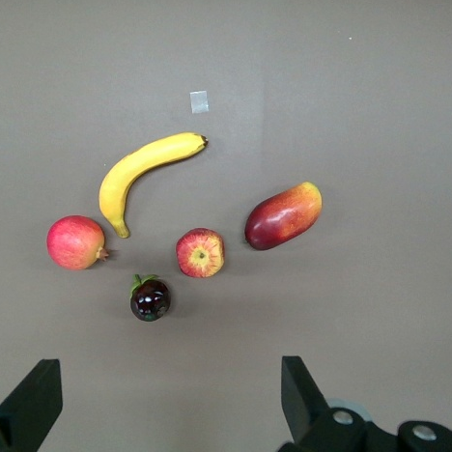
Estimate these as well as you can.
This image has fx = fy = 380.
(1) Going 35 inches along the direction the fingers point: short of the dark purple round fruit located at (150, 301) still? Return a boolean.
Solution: false
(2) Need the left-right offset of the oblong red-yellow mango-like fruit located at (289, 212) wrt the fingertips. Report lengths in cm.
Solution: right: 13.3 centimeters
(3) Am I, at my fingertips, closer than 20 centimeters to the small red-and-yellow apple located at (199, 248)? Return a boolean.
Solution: false
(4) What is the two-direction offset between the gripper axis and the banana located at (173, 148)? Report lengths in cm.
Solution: left: 2.3 centimeters / up: 13.6 centimeters
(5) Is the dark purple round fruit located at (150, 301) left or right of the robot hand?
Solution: left
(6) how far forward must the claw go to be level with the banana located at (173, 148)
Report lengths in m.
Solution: 0.368 meters
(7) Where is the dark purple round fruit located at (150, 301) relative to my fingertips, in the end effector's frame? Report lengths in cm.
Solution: left: 5.7 centimeters / down: 7.9 centimeters / forward: 35.9 centimeters
